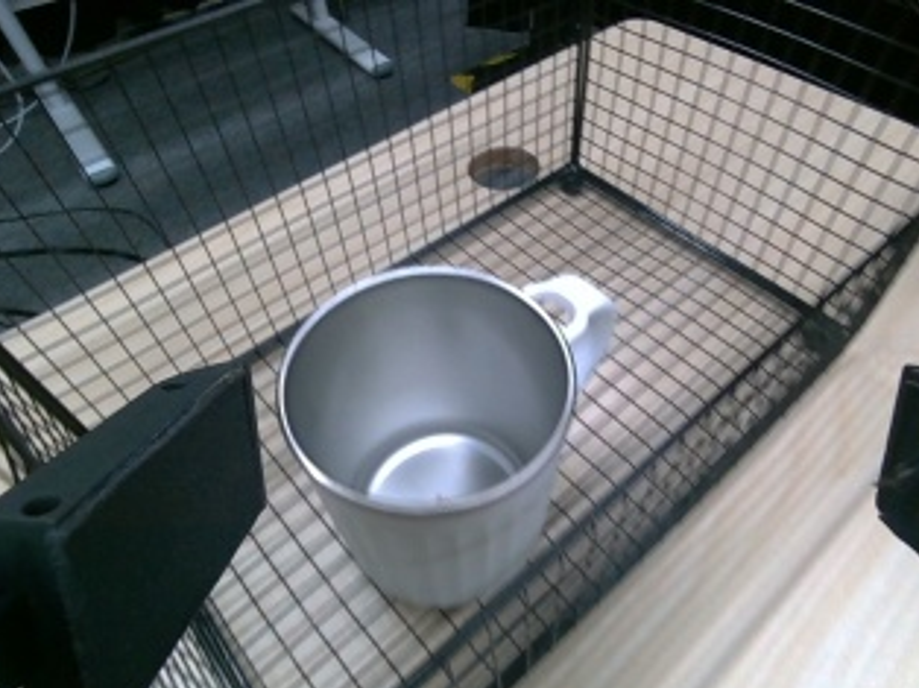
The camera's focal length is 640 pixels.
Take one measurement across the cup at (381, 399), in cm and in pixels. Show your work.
Physical size: about 8.7 cm
Edge pixels: (284, 364), (554, 462)
Apparent size = sqrt((554 - 284)^2 + (462 - 364)^2) = 287 px
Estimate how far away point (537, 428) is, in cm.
24.6
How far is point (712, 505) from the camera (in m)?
0.282
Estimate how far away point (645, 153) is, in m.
0.443
